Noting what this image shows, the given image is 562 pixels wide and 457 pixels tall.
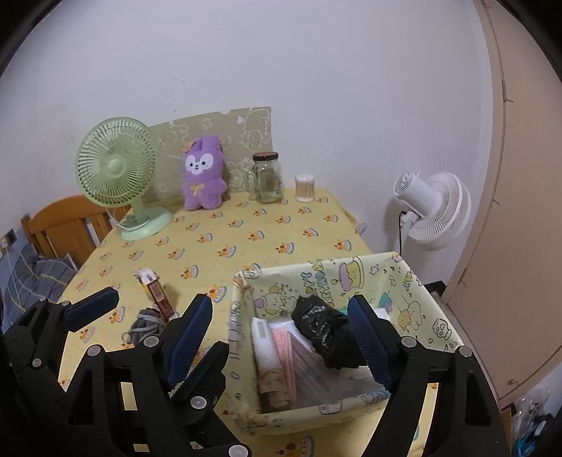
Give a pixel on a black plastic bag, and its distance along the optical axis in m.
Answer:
(322, 330), 0.192 m

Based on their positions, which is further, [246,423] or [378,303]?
[378,303]

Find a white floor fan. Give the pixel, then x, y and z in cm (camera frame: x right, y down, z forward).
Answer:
(436, 211), at (50.3, -9.6, 55.8)

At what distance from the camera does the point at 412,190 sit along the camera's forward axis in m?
0.55

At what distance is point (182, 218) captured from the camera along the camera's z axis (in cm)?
57.3

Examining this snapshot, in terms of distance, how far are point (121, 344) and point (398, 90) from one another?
0.99 meters

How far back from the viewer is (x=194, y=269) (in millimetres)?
384

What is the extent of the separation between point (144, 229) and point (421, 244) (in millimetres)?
844

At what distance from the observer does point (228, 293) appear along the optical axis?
331 millimetres

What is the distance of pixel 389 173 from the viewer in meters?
0.70

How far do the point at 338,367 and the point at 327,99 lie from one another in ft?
2.25

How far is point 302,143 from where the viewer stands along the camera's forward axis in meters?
0.64

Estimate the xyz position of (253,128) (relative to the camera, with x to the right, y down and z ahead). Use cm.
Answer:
(-7.8, -34.6, 59.7)

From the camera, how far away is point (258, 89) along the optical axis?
532mm

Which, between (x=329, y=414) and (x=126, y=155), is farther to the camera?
(x=126, y=155)

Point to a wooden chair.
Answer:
(66,228)

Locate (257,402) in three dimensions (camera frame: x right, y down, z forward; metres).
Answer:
(-0.019, 0.137, 0.147)

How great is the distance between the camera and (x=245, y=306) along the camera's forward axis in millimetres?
211

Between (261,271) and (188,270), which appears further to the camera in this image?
(188,270)

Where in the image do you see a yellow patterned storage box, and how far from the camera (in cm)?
[414,281], 19.6 cm

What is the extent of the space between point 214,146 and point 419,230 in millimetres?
703
